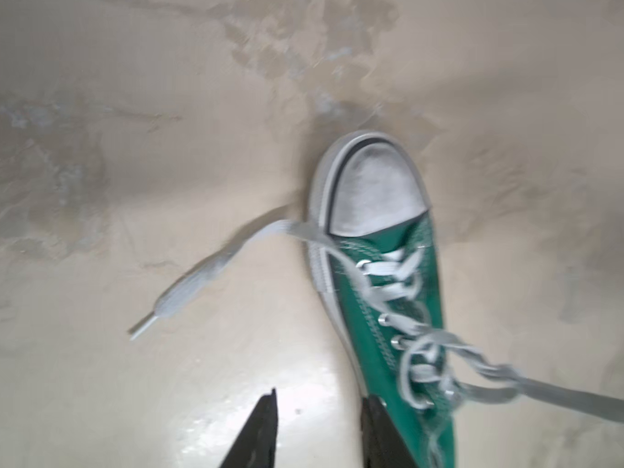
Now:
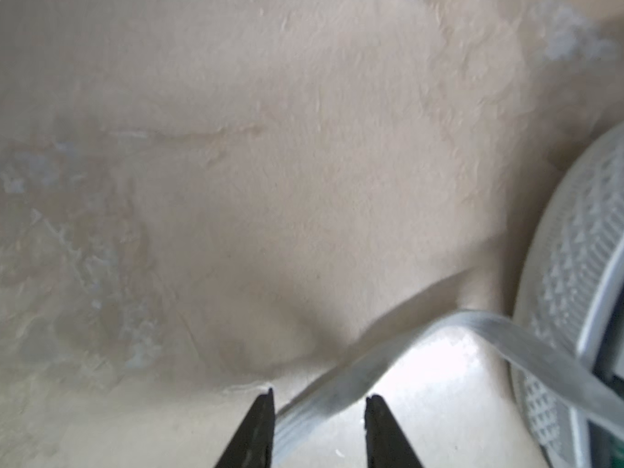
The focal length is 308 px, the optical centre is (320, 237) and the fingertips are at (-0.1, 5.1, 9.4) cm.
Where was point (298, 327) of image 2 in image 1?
[193, 227]
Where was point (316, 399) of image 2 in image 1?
[201, 269]
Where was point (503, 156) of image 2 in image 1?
[301, 152]
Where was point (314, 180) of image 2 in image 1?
[208, 148]
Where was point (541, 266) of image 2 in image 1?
[312, 198]
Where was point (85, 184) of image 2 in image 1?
[69, 130]
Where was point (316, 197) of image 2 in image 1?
[208, 157]
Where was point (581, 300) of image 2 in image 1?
[320, 203]
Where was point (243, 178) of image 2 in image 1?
[168, 141]
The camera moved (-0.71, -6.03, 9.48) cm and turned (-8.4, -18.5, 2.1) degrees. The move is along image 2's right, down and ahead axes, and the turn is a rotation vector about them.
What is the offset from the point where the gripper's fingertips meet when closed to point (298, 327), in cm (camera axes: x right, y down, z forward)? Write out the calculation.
In image 1: (193, 227)
Lens distortion: small
Corrected for the turn = (193, 227) rotated by (8.4, 18.5, -2.1) degrees = (297, 186)
Disparity in y = 186 - 327 = -141 px
Pixels from centre = 186 - 237 = -51 px
Depth = (focal length * move down - pixels from centre * move ahead) / disparity = (308 * (-6.03) - (-51) * 9.48) / (-141) = (-1857.24 - (-483.48)) / (-141) = -1373.76 / (-141) = 9.7 cm
Right of the camera: about -0.7 cm
Down from the camera: about 2.7 cm
Offset = (right, down, depth) - fingertips = (-0.7, 2.7, 9.7) - (-0.1, 5.1, 9.4) = (-0.6, -2.4, 0.3) cm
If I closed now, would that point be between the fingertips? no
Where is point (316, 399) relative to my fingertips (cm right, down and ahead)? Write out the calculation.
In image 1: (201, 269)
Lens distortion: small
Corrected for the turn = (201, 269) rotated by (8.4, 18.5, -2.1) degrees = (307, 225)
Disparity in y = 225 - 399 = -174 px
Pixels from centre = 225 - 237 = -12 px
Depth = (focal length * move down - pixels from centre * move ahead) / disparity = (308 * (-6.03) - (-12) * 9.48) / (-174) = (-1857.24 - (-113.76)) / (-174) = -1743.48 / (-174) = 10.0 cm
Right of the camera: about -0.1 cm
Down from the camera: about 5.0 cm
Offset = (right, down, depth) - fingertips = (-0.1, 5.0, 10.0) - (-0.1, 5.1, 9.4) = (0.0, -0.1, 0.6) cm
If I closed now, would that point be between the fingertips? maybe
